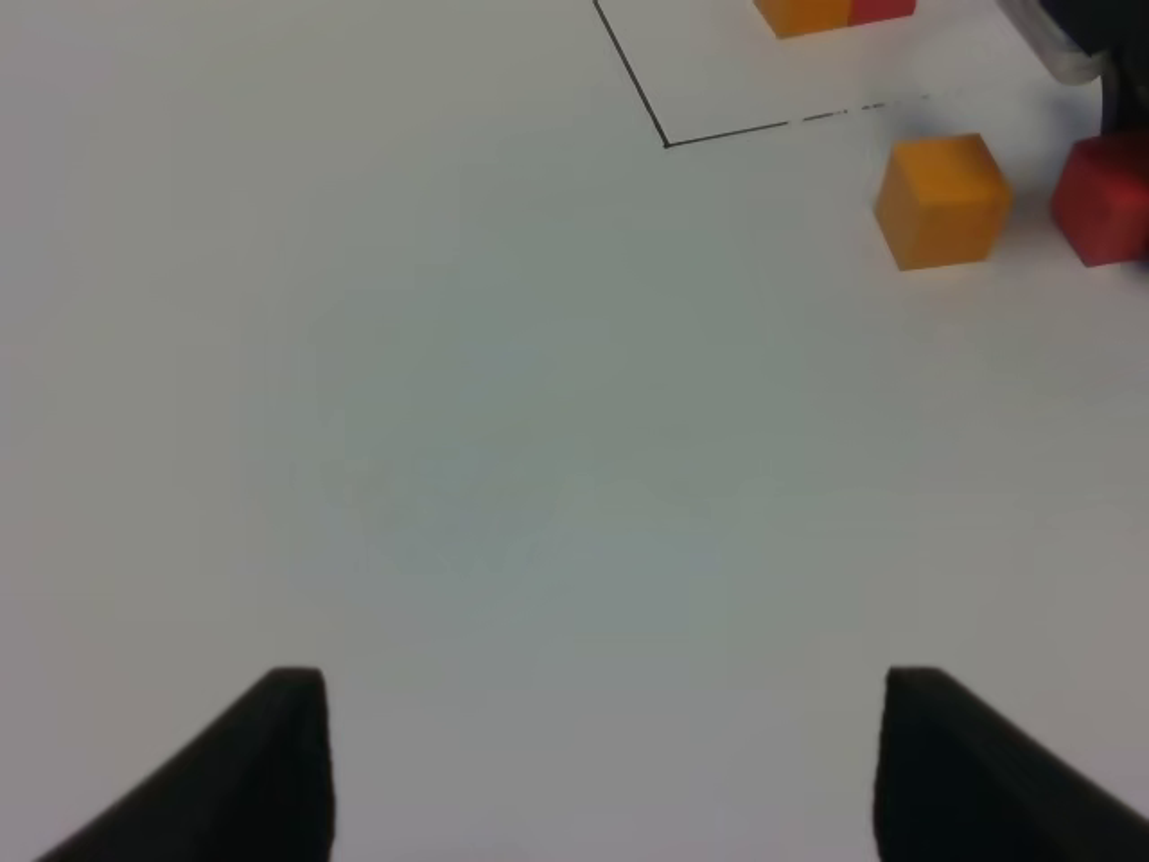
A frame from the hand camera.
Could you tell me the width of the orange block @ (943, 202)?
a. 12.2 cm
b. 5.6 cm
b.

